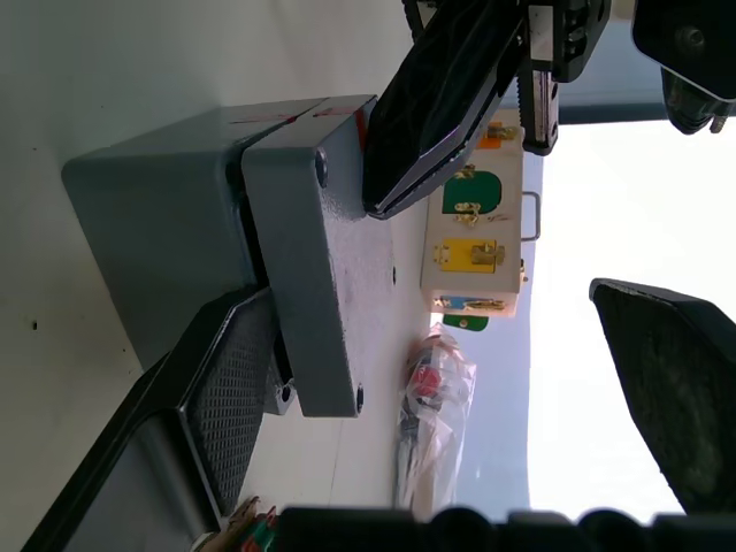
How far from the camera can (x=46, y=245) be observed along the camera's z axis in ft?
0.33

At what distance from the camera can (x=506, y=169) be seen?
57.4cm

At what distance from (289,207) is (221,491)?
0.05m

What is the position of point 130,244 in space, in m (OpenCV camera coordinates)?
(-0.050, -0.006, 0.094)

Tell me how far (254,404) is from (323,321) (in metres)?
0.02

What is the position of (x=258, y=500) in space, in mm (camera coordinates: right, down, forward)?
(-45, 94, 185)

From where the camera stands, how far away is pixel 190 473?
0.06 m

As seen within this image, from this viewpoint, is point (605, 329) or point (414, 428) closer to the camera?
point (605, 329)

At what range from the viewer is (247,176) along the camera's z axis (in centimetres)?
8.4

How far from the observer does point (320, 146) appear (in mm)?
85

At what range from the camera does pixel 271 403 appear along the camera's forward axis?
107 millimetres

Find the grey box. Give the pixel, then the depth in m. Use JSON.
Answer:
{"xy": [161, 229], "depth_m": 0.092}

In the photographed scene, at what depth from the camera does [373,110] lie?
122mm

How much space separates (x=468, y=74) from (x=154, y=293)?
0.09 m

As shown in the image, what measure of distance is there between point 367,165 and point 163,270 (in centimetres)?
5.7

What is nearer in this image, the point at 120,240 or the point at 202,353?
the point at 202,353

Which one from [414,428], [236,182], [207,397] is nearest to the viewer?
[207,397]

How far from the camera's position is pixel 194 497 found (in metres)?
0.07
